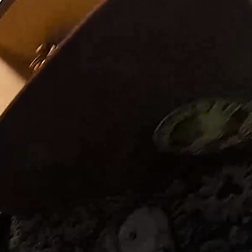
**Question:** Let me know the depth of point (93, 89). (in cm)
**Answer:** 10.6

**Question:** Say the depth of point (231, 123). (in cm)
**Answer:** 12.3

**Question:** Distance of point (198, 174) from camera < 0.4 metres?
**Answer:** yes

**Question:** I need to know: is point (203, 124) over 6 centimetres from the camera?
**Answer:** yes

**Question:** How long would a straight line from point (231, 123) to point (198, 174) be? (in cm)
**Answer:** 6.3

